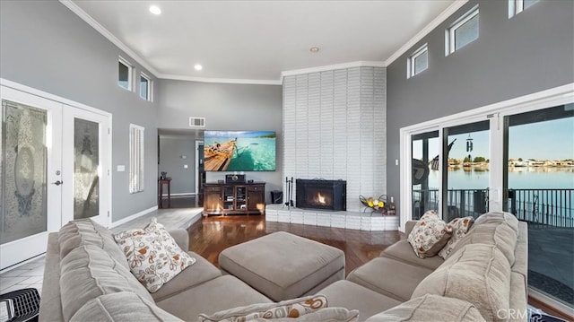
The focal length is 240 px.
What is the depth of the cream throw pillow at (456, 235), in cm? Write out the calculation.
Edge pixels: (469, 216), (438, 255)
Actual size ≈ 40.7 cm
Apparent size = √((469 - 438)² + (255 - 216)²) = 50 px
Depth = focal length · actual size / apparent size = 240 · 40.7 / 50 = 195.4 cm
